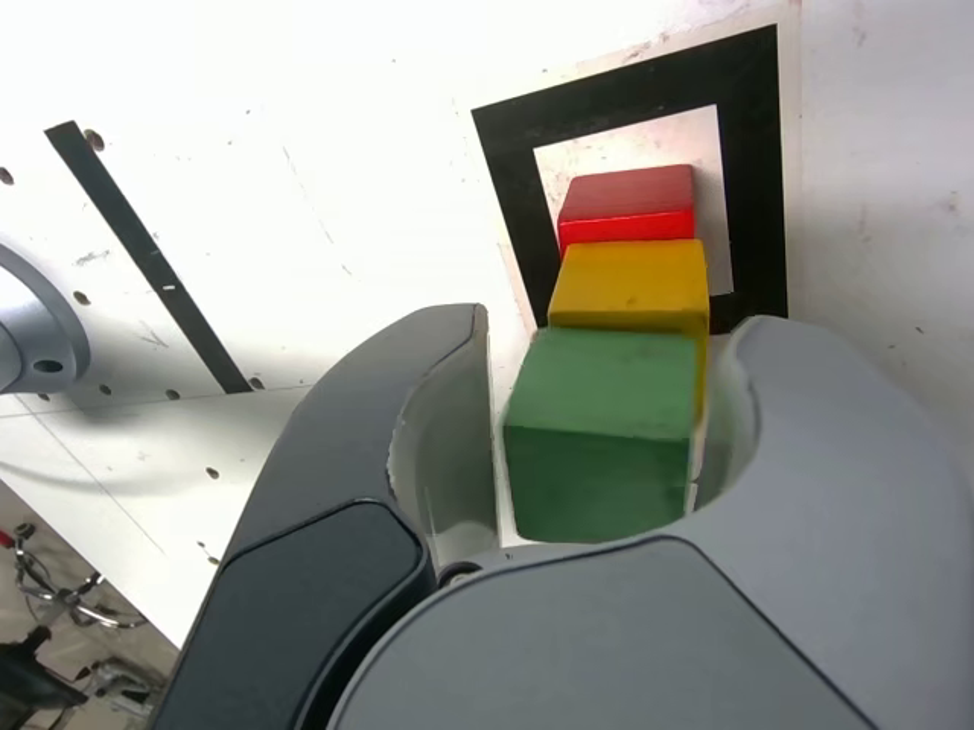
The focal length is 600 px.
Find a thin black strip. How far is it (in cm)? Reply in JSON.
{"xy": [66, 136], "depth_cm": 25.6}
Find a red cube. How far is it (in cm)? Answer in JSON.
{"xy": [630, 204], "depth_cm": 18.3}
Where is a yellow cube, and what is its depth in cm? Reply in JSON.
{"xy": [627, 285], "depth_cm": 15.9}
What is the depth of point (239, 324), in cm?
30.0
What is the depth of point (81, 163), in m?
0.263
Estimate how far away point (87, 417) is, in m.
0.387
